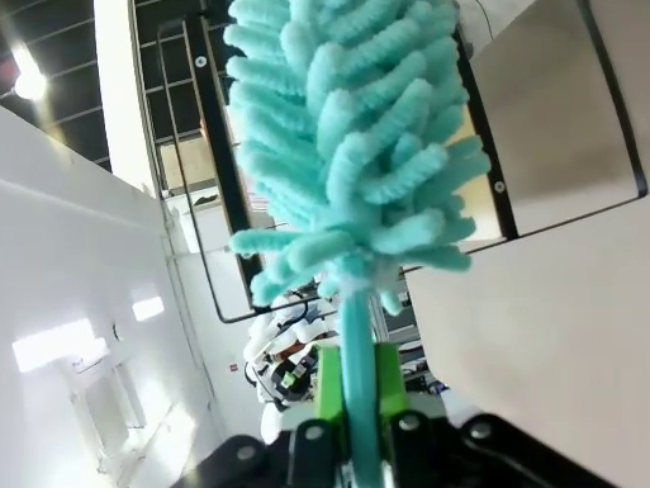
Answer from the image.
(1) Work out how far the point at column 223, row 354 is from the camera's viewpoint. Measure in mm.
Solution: ~5738 millimetres
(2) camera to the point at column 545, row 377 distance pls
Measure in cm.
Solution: ~74 centimetres
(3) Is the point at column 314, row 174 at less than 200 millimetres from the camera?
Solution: yes
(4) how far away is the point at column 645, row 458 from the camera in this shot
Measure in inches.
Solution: ~17 inches
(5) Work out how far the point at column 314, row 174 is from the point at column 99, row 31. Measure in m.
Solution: ~5.89 metres
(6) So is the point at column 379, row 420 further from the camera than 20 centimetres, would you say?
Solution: no
